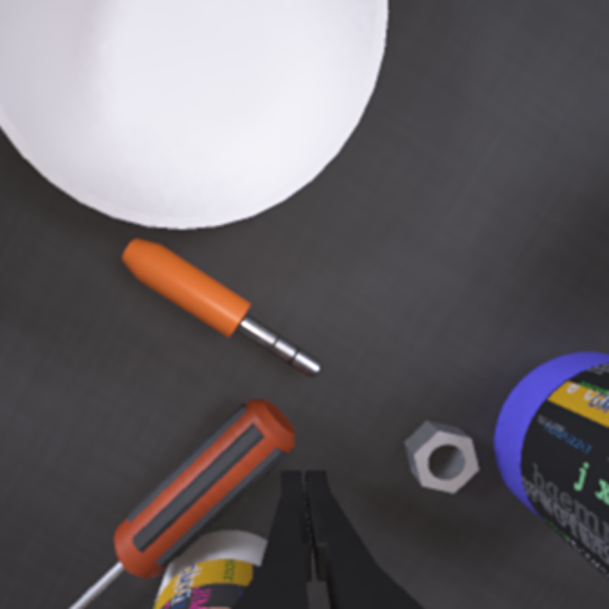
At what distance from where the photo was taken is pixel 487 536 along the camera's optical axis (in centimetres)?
15.2

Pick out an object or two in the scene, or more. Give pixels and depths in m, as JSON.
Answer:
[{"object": "screwdriver", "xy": [191, 499], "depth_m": 0.119}, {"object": "plug", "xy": [209, 301], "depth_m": 0.124}, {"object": "bowl", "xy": [173, 11], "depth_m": 0.126}, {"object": "nut", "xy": [451, 467], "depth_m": 0.144}]

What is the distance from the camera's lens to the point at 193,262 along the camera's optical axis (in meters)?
0.135

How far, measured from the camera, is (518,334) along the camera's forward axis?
14.7 cm

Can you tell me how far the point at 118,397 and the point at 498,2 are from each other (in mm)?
175

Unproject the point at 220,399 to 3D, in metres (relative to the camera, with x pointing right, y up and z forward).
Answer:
(-0.029, -0.033, 0.139)

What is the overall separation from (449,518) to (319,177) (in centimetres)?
12.7

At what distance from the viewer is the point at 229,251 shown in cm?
13.6

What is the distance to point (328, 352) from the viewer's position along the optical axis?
0.142 m

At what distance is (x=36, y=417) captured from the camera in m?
0.134

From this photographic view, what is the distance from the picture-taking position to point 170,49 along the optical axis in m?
0.126

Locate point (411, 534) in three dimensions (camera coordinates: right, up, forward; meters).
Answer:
(0.038, -0.083, 0.149)

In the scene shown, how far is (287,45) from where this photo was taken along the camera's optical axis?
129 mm
